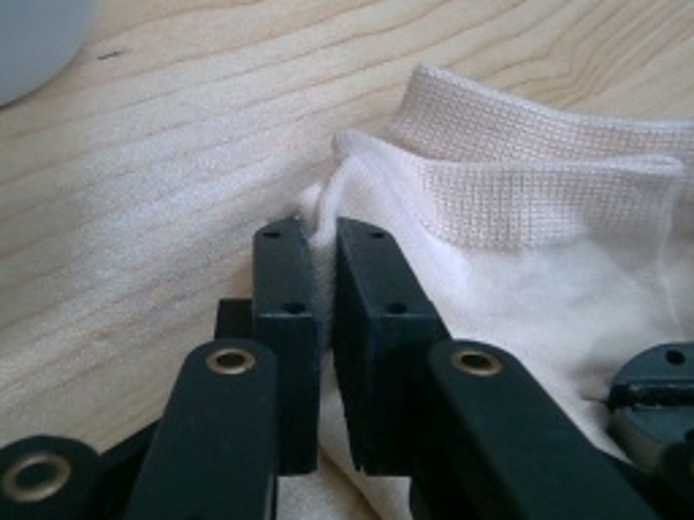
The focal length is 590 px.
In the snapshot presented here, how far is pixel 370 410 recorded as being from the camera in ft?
0.25

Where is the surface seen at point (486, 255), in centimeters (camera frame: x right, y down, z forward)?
(2.5, -0.1, 11.3)

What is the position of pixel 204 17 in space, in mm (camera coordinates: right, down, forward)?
(-35, -59, 138)

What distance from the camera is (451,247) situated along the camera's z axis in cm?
11.3

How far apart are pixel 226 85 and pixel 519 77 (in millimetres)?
93

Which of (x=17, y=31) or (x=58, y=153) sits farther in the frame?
(x=58, y=153)

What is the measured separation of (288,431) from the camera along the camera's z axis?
75mm

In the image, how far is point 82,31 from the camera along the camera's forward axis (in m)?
0.11

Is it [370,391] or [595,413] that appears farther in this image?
[595,413]

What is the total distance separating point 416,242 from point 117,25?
3.30 inches

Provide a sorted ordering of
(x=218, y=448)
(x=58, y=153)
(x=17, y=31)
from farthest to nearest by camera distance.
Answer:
(x=58, y=153)
(x=17, y=31)
(x=218, y=448)

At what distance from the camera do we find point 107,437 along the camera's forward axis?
9.4cm

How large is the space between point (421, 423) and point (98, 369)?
5.7 cm

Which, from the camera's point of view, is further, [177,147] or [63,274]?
[177,147]

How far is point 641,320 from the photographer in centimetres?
12.5

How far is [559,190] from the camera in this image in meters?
0.11

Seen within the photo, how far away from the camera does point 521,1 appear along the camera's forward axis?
19.9 centimetres

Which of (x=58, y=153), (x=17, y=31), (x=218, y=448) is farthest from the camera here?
(x=58, y=153)

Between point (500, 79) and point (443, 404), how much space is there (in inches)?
5.34

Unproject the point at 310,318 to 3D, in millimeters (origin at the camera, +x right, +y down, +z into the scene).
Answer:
(-5, 7, 76)

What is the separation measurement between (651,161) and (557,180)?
18 mm

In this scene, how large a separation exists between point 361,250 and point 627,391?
0.05 m

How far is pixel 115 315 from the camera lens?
102 millimetres
